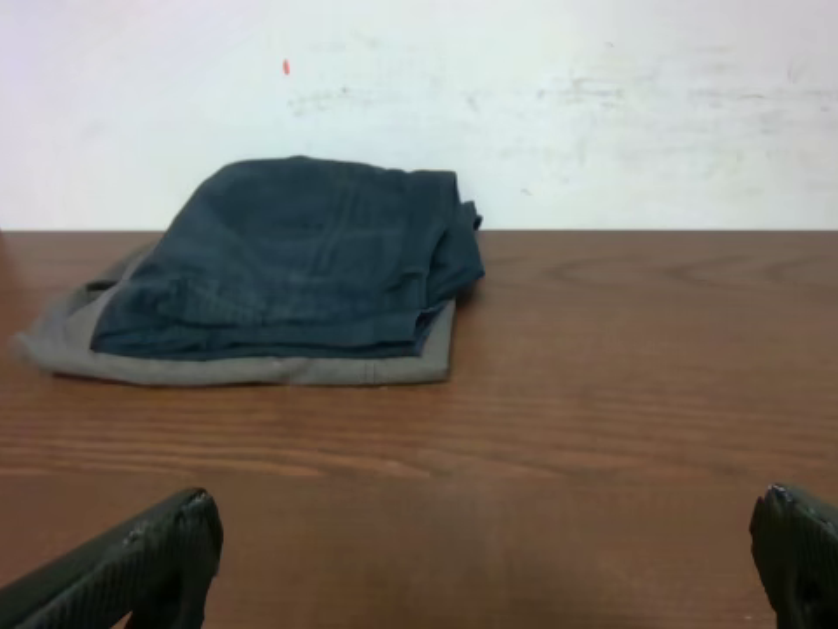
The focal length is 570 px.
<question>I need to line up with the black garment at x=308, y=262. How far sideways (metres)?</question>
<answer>Should be 0.143 metres left.</answer>
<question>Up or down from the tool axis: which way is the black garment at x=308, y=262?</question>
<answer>Move down.</answer>
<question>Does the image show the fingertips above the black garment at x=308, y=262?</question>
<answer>No.</answer>
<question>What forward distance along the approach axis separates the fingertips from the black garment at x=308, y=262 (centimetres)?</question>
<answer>Roughly 34.8 centimetres.</answer>
